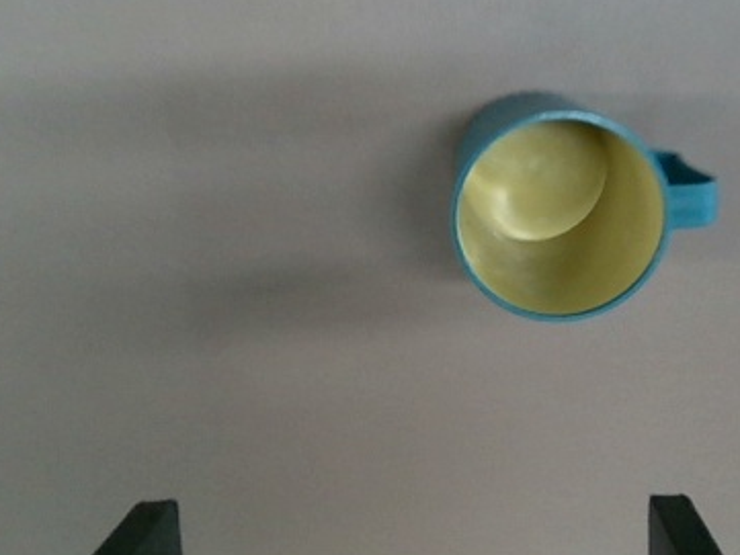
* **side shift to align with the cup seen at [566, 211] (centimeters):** right: 6.2
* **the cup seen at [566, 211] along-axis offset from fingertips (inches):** 9.3
